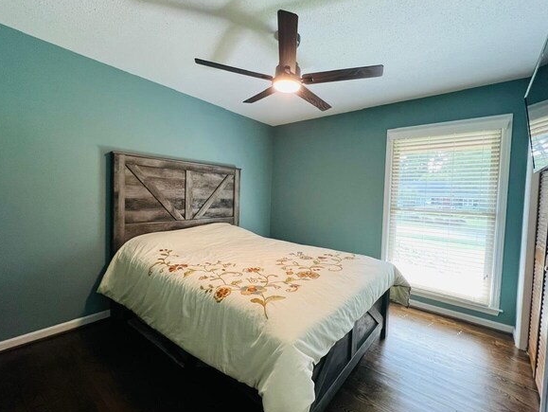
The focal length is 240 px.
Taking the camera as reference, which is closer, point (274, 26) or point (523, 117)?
point (274, 26)

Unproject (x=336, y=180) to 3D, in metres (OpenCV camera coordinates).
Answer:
(0.92, -0.38, 3.60)

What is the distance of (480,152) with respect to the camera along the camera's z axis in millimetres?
2566

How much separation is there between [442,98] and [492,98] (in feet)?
1.46

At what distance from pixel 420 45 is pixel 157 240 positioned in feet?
9.38

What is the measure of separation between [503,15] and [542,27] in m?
0.37

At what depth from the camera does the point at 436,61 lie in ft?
6.96

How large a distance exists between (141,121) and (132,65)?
53 cm

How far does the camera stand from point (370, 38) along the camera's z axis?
1.85 metres

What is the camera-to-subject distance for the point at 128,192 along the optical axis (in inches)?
99.3

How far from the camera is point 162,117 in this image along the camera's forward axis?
2.83m

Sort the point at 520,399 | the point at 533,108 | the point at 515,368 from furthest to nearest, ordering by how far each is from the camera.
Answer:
the point at 515,368 → the point at 520,399 → the point at 533,108

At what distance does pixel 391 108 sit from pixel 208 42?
2332mm

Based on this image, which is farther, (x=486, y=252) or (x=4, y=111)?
(x=486, y=252)

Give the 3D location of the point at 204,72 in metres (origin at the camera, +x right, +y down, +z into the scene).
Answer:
(-0.70, -1.35, 2.47)

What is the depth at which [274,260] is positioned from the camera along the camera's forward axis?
7.28ft

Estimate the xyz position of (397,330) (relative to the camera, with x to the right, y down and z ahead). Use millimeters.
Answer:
(1258, 1258, 2484)

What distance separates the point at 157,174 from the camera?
2731mm

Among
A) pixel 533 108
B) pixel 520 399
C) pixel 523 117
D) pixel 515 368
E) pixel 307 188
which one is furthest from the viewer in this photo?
pixel 307 188

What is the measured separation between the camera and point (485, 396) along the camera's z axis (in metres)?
1.67

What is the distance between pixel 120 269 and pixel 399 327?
9.25ft

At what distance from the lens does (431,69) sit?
7.44 ft

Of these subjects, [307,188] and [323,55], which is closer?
[323,55]
